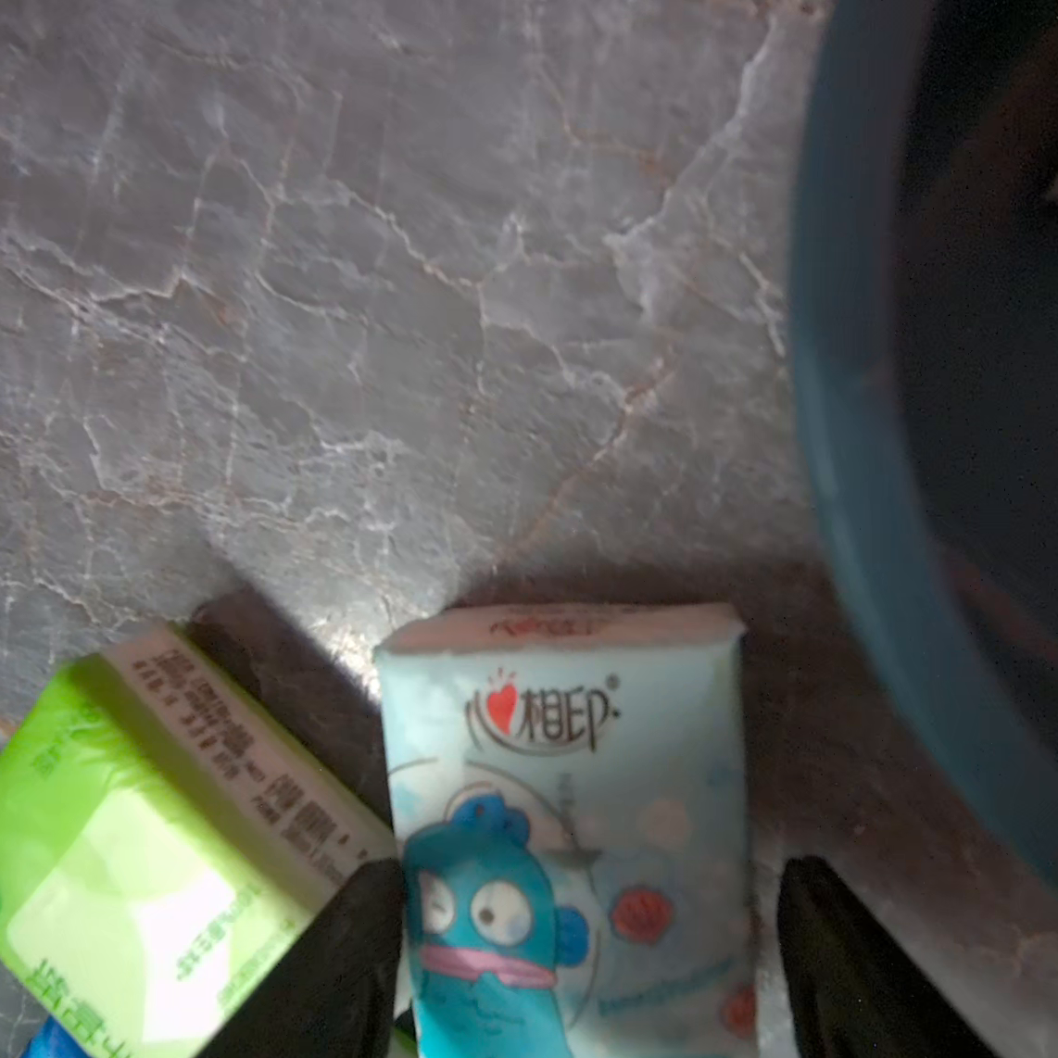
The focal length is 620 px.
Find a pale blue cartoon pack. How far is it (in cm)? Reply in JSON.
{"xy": [560, 715], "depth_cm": 8.6}
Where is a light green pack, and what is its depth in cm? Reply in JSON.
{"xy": [158, 839], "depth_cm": 9.7}
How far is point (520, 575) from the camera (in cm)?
11.2
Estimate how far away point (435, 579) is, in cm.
11.5
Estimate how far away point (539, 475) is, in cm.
11.0
